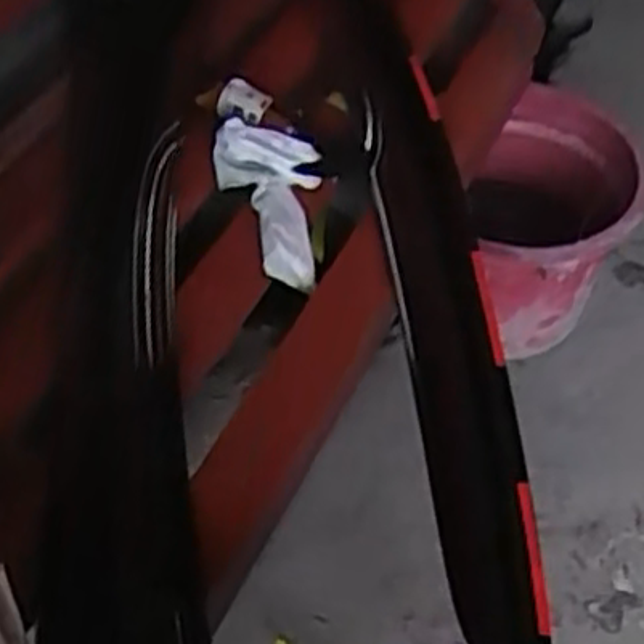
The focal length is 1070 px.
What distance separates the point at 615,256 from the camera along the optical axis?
1682 millimetres

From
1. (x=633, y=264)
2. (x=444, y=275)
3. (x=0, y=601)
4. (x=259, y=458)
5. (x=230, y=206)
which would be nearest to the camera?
(x=0, y=601)

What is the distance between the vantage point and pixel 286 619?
1163 mm

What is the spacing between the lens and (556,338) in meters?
1.51

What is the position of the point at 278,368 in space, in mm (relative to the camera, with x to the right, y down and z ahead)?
(-34, 37, 841)

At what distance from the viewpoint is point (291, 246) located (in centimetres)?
89.4

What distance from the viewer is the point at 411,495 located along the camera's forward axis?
51.77 inches

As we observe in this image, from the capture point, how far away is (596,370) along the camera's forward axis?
4.924 feet

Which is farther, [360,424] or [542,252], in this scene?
[360,424]

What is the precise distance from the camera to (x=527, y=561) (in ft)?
2.17

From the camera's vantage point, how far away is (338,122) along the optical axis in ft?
3.50

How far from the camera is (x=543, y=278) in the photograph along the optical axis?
4.245 feet

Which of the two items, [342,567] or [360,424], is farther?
[360,424]

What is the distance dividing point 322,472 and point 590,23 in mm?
1774

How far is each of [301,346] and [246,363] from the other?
691 mm

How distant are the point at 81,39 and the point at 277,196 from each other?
1.038ft

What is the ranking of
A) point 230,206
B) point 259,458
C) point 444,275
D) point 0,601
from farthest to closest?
point 444,275 → point 230,206 → point 259,458 → point 0,601

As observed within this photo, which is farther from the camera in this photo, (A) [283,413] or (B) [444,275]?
(B) [444,275]

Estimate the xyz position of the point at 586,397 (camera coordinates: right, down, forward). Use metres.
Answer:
(0.356, 0.102, 1.458)

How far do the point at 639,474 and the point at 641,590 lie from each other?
0.567ft

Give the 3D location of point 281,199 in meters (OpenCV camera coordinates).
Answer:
(-0.035, -0.107, 0.936)

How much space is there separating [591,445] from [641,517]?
12.1cm

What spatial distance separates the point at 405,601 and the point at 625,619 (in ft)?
0.82
